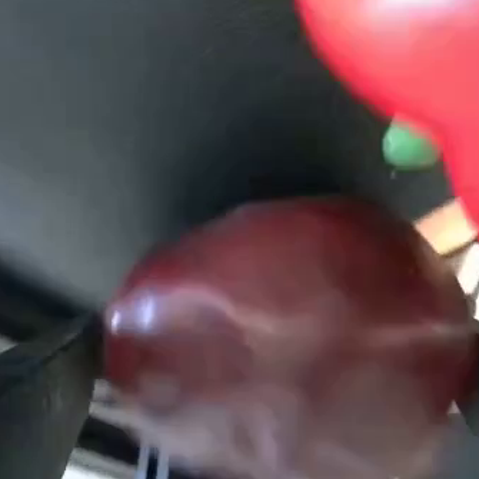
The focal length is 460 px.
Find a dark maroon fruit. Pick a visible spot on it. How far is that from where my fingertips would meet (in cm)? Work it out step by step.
Where the fingertips would meet: pixel (272, 332), depth: about 11.0 cm
Dark maroon fruit: pixel (290, 341), depth: about 8.0 cm
Forward = object depth - fingertip depth = 8.0 - 11.0 = -3.0 cm
Right of the fingertips: about 0.0 cm
Down from the fingertips: about -0.4 cm
Straight-line distance = sqrt(forward^2 + right^2 + down^2) = sqrt((-3.0)^2 + 0.0^2 + (-0.4)^2) = 3.0 cm
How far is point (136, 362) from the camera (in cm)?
8.8
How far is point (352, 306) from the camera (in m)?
0.079
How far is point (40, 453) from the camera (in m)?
0.079
